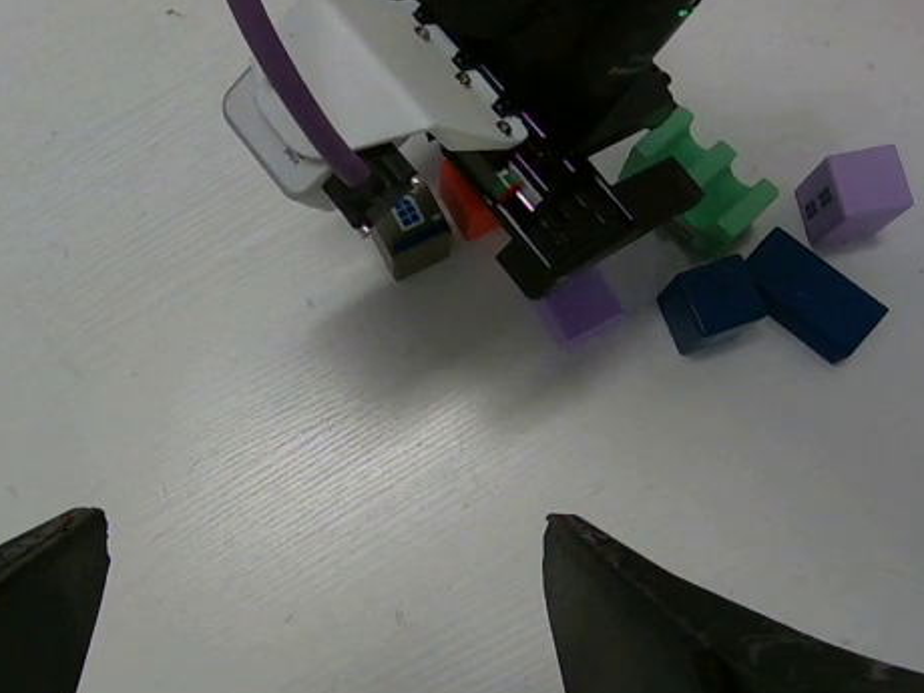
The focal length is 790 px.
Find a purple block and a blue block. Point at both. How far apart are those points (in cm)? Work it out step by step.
Purple block: at (852, 197), depth ≈ 33.2 cm
Blue block: at (820, 308), depth ≈ 34.0 cm
Difference across the image ≈ 4.7 cm
Depth difference = 34.0 - 33.2 = 0.8 cm
Total distance = √(difference across the image² + depth difference²) = √(4.7² + 0.8²) = 4.8 cm
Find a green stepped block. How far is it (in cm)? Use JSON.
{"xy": [732, 203], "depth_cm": 34.3}
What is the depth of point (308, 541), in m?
0.357
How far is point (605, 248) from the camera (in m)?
0.257
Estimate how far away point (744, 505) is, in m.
0.343
